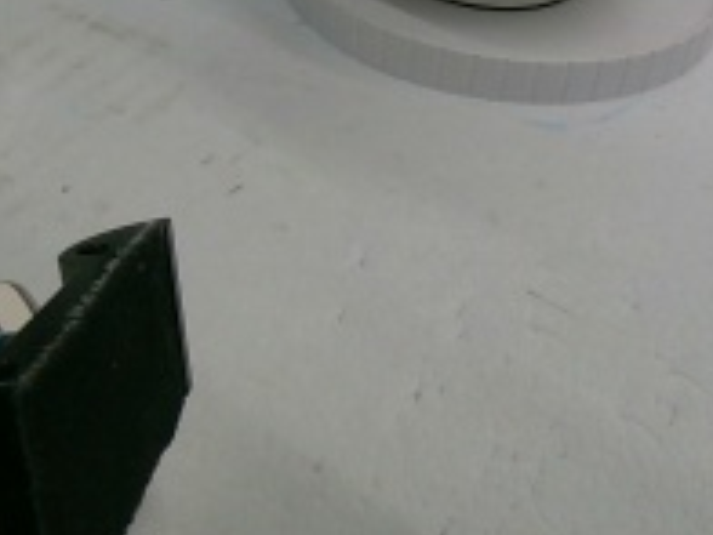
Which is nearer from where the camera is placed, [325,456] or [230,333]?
[325,456]

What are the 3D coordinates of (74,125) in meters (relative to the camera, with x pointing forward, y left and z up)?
(0.235, 0.080, 0.041)

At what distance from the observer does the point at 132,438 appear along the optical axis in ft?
0.306

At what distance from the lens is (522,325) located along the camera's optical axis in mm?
188

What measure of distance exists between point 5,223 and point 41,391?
14.6 centimetres

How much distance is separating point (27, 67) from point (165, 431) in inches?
7.39

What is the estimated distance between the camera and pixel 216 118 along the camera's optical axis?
23.9 centimetres

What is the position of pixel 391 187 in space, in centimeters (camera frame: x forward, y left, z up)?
(22.1, -1.0, 2.2)

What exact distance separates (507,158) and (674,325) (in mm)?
71

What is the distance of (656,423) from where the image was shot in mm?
170

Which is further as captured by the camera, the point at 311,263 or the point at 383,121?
the point at 383,121

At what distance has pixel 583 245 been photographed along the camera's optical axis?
0.208m

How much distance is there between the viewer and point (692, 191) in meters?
0.225

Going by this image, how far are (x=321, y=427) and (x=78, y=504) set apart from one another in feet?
0.296

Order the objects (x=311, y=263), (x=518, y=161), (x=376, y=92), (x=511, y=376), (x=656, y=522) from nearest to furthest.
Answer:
(x=656, y=522) → (x=511, y=376) → (x=311, y=263) → (x=518, y=161) → (x=376, y=92)

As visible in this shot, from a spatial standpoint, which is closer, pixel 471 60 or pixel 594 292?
pixel 594 292

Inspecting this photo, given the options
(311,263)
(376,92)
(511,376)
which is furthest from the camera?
(376,92)

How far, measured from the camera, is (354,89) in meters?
0.253

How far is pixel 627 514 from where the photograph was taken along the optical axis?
0.508 ft

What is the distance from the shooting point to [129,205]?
0.698 feet

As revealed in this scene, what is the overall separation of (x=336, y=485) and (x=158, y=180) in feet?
0.341

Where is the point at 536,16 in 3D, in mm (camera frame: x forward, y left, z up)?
(262, -60, 83)

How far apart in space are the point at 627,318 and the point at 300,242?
3.32 inches
